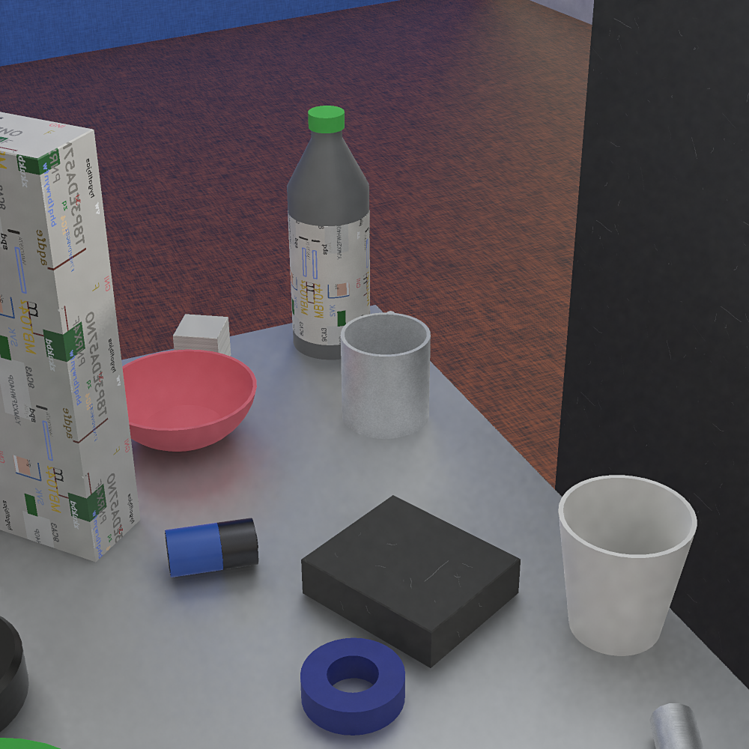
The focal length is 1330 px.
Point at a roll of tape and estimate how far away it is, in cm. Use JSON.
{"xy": [356, 705], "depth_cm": 78.8}
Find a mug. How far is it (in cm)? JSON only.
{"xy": [385, 380], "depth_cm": 103.8}
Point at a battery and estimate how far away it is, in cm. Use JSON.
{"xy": [211, 547], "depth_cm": 90.5}
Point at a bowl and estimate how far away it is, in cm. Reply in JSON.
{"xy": [186, 398], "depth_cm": 110.5}
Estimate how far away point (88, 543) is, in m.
0.927
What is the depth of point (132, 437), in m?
1.027
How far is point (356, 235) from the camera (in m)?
1.122
